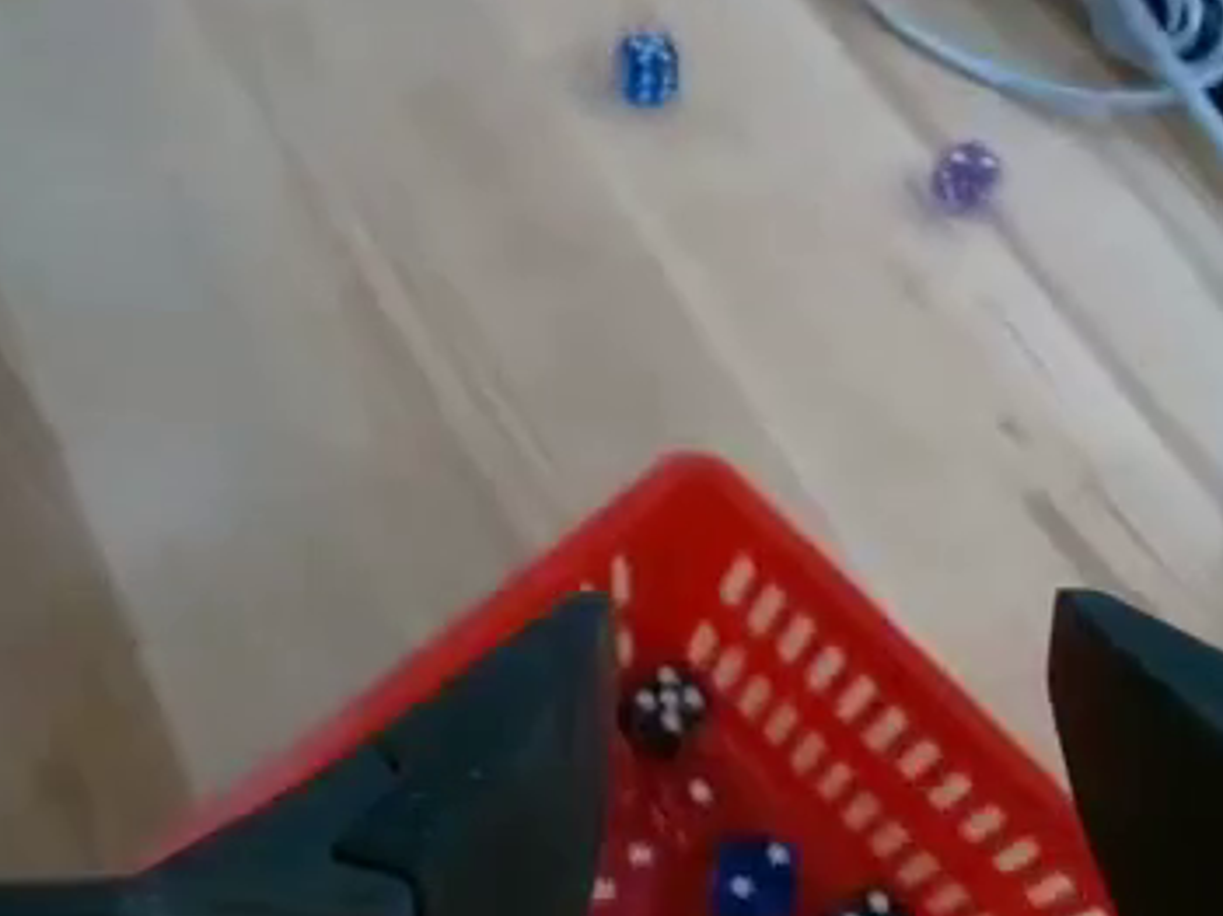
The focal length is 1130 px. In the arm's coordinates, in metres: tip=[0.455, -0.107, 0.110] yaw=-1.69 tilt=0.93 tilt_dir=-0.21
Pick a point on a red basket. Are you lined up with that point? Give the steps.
Red basket: pixel (864, 767)
Where the gripper would land if lowered straight down: (731, 858)
Gap right in the picture ≈ 0.022 m
Gap up in the picture ≈ 0.013 m
Picture right, in the arm's axes = (cos(yaw), sin(yaw)) = (cos(-1.69), sin(-1.69)) = (-0.119, -0.993)
Picture up, in the arm's axes = (-sin(yaw), cos(yaw)) = (0.993, -0.119)
Move = gap right × picture right + gap up × picture up = 0.022 × (-0.119, -0.993) + 0.013 × (0.993, -0.119) = (0.010, -0.023) m
Goal = tip + move = (0.455, -0.107) + (0.010, -0.023) = (0.465, -0.130) m
Distance to move = √(0.010² + (-0.023)²) = 0.025 m
Lined up (within 0.02 m)? 0.025 ≥ 0.02, so no
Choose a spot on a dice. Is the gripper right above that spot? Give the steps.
Dice: pixel (662, 711)
Where the gripper would land if lowered straight down: (731, 858)
Gap right in the picture ≈ -0.013 m
Gap up in the picture ≈ 0.025 m
Picture right, in the arm's axes = (cos(yaw), sin(yaw)) = (cos(-1.69), sin(-1.69)) = (-0.119, -0.993)
Picture up, in the arm's axes = (-sin(yaw), cos(yaw)) = (0.993, -0.119)
Move = gap right × picture right + gap up × picture up = -0.013 × (-0.119, -0.993) + 0.025 × (0.993, -0.119) = (0.026, 0.010) m
Goal = tip + move = (0.455, -0.107) + (0.026, 0.010) = (0.481, -0.097) m
Distance to move = √(0.026² + 0.010²) = 0.028 m
Lined up (within 0.02 m)? 0.028 ≥ 0.02, so no
